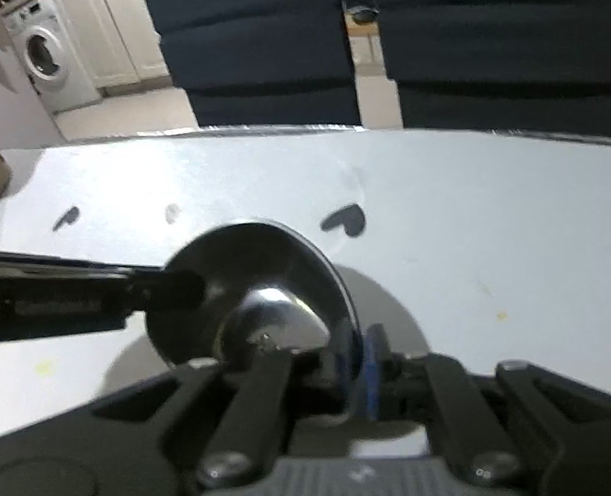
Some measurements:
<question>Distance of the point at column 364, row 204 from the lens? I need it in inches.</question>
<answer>11.2 inches</answer>
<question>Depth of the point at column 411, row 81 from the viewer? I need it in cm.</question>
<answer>65.1 centimeters</answer>
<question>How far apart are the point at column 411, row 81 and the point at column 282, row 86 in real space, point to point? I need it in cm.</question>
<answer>23.0 centimeters</answer>
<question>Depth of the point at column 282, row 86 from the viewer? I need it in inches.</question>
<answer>29.9 inches</answer>
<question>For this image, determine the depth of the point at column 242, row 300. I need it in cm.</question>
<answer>20.9 centimeters</answer>
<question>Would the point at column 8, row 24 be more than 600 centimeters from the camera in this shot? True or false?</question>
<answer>False</answer>
